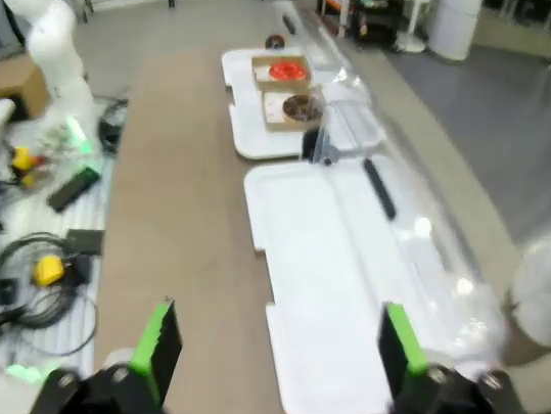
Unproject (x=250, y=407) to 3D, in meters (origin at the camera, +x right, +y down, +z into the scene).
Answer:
(-0.030, 0.262, 0.435)

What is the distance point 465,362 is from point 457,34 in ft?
10.994

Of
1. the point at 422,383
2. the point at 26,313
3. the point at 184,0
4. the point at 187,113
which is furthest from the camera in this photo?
the point at 184,0

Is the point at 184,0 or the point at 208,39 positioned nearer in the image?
the point at 208,39

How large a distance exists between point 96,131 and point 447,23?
10.191 ft

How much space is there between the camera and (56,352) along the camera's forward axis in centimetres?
58.7

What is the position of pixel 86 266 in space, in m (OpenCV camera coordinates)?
(-0.396, 0.126, 0.701)

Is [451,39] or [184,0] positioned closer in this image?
[451,39]

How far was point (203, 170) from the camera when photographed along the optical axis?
27.78 inches

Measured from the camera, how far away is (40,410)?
0.226ft

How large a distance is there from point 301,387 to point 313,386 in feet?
0.055

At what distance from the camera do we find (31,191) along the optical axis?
0.846 metres

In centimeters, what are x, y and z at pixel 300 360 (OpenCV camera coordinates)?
(3.5, 20.7, 47.1)

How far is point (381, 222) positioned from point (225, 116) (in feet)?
1.393

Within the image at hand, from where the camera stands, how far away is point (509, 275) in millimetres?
1464

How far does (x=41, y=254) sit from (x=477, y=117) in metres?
2.637

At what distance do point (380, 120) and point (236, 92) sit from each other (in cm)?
41.5

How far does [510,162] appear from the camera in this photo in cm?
201.0

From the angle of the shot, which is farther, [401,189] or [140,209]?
[140,209]

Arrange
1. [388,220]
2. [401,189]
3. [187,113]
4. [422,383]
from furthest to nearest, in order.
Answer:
[187,113], [401,189], [388,220], [422,383]

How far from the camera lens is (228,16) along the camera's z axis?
335.7 cm

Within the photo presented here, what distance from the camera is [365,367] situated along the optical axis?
46.2 cm

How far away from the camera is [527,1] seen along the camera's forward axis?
3.980 meters
